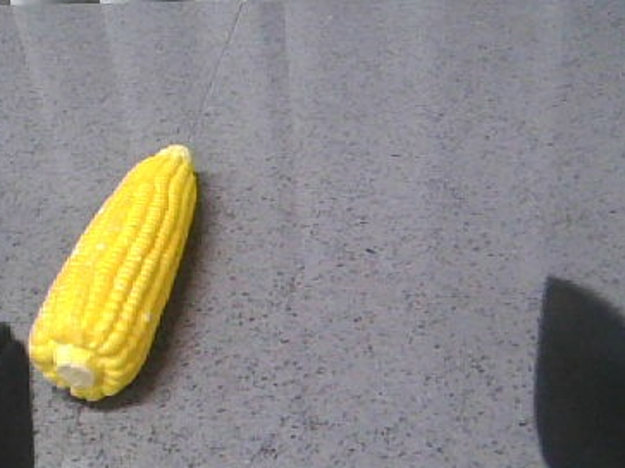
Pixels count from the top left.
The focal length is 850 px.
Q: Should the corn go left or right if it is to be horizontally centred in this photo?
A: right
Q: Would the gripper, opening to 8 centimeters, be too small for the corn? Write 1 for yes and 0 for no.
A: 0
